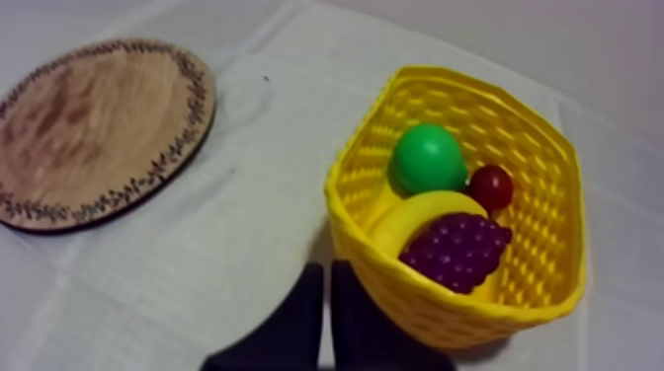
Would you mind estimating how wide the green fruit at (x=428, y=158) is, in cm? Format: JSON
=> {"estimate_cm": 6.6}
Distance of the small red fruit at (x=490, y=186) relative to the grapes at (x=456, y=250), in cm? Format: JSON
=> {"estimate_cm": 9.6}
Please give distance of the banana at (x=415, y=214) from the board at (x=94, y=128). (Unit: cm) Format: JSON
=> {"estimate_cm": 34.1}
